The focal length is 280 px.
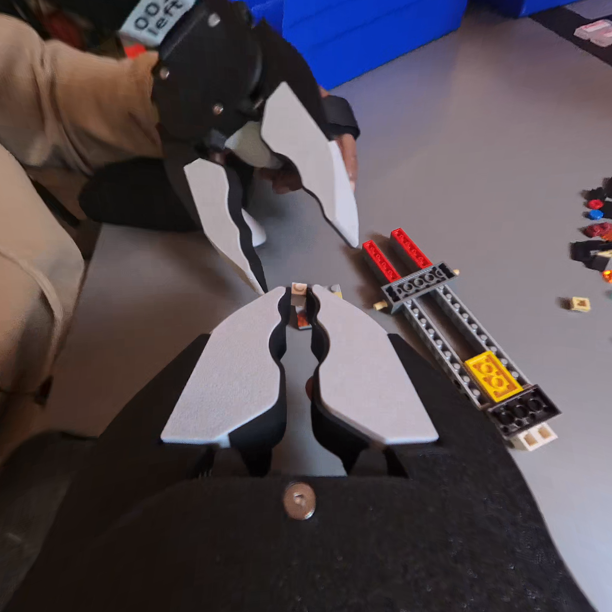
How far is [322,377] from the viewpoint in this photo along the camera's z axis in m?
0.08

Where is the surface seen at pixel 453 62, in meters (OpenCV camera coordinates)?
(0.181, -0.302, 0.349)

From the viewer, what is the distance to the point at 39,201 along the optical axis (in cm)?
21.9

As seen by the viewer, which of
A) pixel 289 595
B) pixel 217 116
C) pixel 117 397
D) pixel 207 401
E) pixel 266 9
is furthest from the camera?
pixel 266 9

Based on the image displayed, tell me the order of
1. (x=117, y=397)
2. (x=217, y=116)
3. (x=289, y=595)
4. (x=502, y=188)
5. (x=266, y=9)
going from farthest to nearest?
(x=266, y=9), (x=502, y=188), (x=117, y=397), (x=217, y=116), (x=289, y=595)

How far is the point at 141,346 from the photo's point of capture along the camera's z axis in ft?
0.68

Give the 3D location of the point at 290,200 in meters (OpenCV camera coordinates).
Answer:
(-0.016, -0.101, 0.266)

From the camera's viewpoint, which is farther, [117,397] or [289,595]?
[117,397]

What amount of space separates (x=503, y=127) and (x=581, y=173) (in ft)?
0.28

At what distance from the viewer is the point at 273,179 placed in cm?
22.1

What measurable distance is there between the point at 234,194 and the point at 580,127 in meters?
0.32

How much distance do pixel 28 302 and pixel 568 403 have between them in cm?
33.9

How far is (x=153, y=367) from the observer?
0.642 ft

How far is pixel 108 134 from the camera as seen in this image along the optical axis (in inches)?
11.10

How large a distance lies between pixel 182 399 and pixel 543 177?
0.31 metres

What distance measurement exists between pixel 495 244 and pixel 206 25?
0.23 meters

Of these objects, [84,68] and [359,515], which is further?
[84,68]

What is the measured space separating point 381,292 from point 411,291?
0.02m

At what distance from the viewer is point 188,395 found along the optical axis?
0.239 feet

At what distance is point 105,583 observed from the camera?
40 mm

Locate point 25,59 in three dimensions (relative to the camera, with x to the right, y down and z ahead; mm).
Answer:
(-259, -226, 248)

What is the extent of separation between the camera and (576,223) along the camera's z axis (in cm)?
21.1

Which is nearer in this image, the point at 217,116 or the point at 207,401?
the point at 207,401
